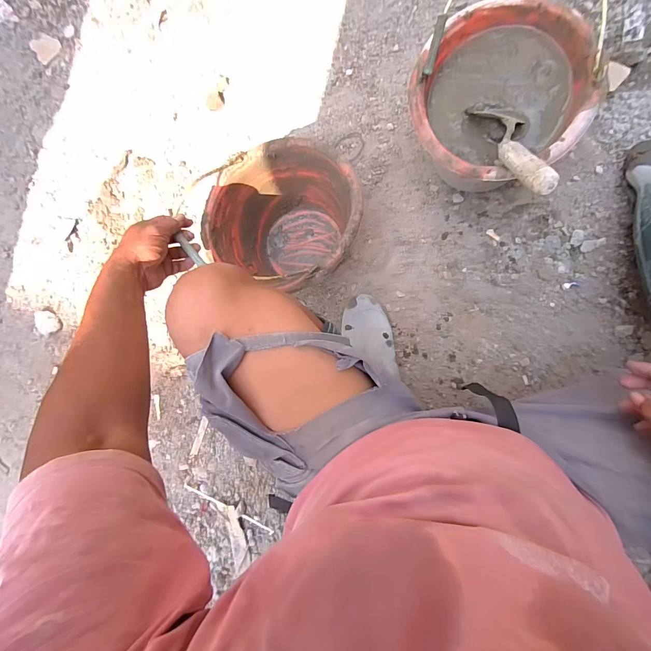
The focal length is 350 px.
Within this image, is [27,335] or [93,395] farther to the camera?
[27,335]

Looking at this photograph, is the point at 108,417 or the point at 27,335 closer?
the point at 108,417

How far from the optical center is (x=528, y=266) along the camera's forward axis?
708 millimetres

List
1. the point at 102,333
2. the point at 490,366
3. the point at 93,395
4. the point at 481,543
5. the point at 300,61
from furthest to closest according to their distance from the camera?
1. the point at 300,61
2. the point at 490,366
3. the point at 102,333
4. the point at 93,395
5. the point at 481,543

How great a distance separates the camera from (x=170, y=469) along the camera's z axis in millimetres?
865

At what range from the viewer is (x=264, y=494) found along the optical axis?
2.603 feet

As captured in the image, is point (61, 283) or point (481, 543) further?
point (61, 283)

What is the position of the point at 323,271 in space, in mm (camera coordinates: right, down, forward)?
(-4, -91, 590)

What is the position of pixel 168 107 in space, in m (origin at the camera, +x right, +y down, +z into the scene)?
(-0.414, -0.577, 0.913)

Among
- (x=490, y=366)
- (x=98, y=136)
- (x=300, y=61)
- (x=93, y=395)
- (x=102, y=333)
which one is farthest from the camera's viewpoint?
(x=98, y=136)

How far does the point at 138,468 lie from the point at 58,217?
0.971m

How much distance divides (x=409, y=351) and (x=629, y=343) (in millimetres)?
424

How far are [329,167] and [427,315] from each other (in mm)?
354

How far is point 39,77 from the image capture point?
1007mm

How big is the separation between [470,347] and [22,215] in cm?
125.7

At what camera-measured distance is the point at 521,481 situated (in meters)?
0.304

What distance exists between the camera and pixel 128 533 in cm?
24.5

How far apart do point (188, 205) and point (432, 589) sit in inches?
36.27

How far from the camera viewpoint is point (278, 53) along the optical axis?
86.6 centimetres

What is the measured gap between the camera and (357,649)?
7.10 inches

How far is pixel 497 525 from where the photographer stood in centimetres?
26.4

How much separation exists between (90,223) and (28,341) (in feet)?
1.285

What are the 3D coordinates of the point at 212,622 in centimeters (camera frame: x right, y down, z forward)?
(-6.7, 17.7, 20.7)
